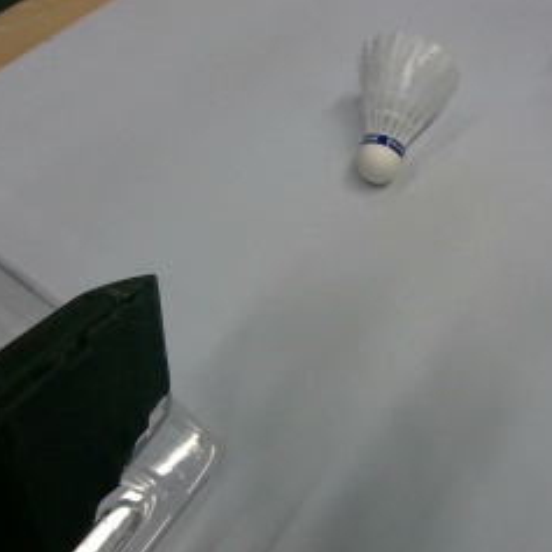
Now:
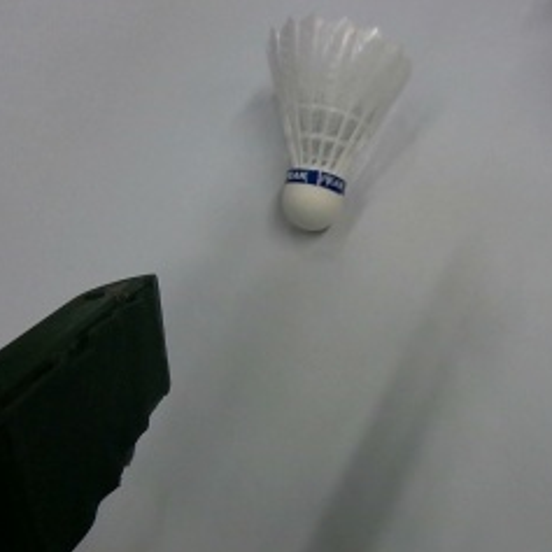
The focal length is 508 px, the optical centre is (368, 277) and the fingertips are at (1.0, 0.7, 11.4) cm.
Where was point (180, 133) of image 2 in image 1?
[283, 117]
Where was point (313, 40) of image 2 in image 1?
[394, 47]
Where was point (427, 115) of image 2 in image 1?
[469, 120]
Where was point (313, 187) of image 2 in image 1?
[382, 147]
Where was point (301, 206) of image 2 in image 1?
[372, 161]
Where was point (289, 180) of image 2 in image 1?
[365, 142]
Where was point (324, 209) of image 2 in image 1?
[388, 166]
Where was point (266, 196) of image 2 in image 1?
[343, 162]
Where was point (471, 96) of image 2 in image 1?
[503, 112]
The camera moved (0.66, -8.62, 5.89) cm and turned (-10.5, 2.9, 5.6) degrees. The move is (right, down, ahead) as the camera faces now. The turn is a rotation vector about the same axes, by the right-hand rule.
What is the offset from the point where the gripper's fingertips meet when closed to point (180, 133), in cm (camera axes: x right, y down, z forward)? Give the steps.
In image 1: (283, 117)
Lens distortion: small
With the camera's turn undone = (283, 117) rotated by (10.5, -2.9, -5.6) degrees = (227, 16)
Parallax in y = 16 - 133 = -117 px
Pixels from centre = 16 - 277 = -261 px
Depth = (focal length × move down - pixels from centre × move ahead) / parallax = (508 × (-8.62) - (-261) × 5.89) / (-117) = (-4378.96 - (-1537.29)) / (-117) = -2841.67 / (-117) = 24.3 cm
Right of the camera = (x - centre x) × depth / focal length = (180 - 368) × 24.3 / 508 = -9.0 cm
Down from the camera = (y - centre y) × depth / focal length = (133 - 277) × 24.3 / 508 = -6.9 cm
From the fingertips = (right, down, depth) - fingertips = (-9.0, -6.9, 24.3) - (1.0, 0.7, 11.4) = (-10.0, -7.6, 12.9) cm
Between the fingers? no
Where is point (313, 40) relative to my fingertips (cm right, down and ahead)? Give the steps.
In image 1: (394, 47)
Lens distortion: small
With the camera's turn undone = (394, 47) rotated by (10.5, -2.9, -5.6) degrees = (340, -77)
Parallax in y = -77 - 40 = -117 px
Pixels from centre = -77 - 277 = -354 px
Depth = (focal length × move down - pixels from centre × move ahead) / parallax = (508 × (-8.62) - (-354) × 5.89) / (-117) = (-4378.96 - (-2085.06)) / (-117) = -2293.9 / (-117) = 19.6 cm
Right of the camera = (x - centre x) × depth / focal length = (313 - 368) × 19.6 / 508 = -2.1 cm
Down from the camera = (y - centre y) × depth / focal length = (40 - 277) × 19.6 / 508 = -9.1 cm
From the fingertips = (right, down, depth) - fingertips = (-2.1, -9.1, 19.6) - (1.0, 0.7, 11.4) = (-3.1, -9.8, 8.2) cm
Between the fingers? no
